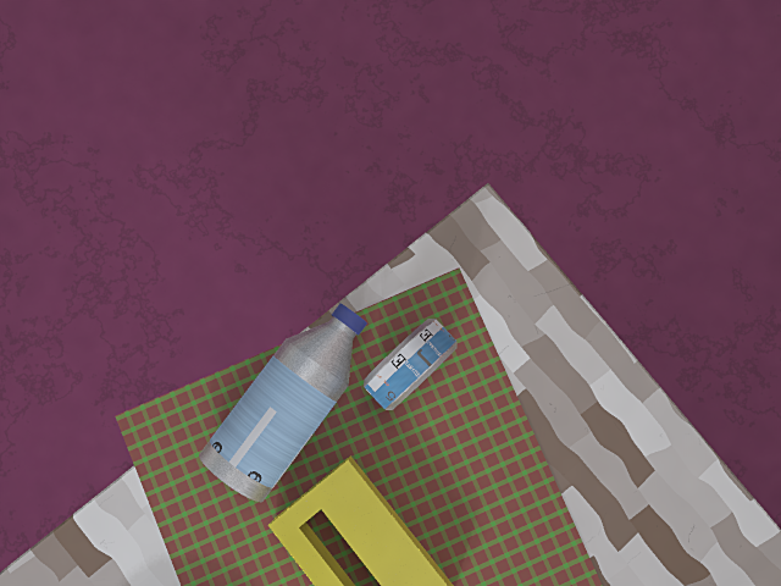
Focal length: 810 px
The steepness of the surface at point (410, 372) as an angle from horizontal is 9 degrees.
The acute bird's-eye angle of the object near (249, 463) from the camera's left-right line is 54 degrees.
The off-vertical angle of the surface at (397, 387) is 57 degrees.
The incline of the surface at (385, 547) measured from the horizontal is 0 degrees.
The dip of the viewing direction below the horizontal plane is 83 degrees.
